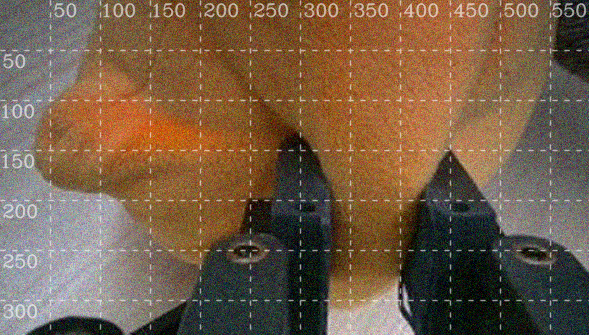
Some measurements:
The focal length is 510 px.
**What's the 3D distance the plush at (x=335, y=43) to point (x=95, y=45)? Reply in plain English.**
approx 50 millimeters

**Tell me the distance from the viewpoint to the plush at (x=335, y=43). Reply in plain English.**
Estimated at 77 millimeters.

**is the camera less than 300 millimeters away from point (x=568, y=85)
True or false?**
True

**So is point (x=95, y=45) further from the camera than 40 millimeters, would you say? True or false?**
True

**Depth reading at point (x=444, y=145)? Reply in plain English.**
About 83 millimeters.

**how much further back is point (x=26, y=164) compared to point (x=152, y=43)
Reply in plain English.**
by 76 millimeters

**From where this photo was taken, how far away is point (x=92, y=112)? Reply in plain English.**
About 97 millimeters.

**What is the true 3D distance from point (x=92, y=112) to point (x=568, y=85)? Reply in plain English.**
That's roughly 244 millimeters.

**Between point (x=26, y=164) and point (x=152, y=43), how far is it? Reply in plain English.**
Somewhere around 100 millimeters.

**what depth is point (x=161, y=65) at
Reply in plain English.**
94 millimeters.

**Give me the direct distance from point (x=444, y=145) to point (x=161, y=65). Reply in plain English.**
roughly 52 millimeters

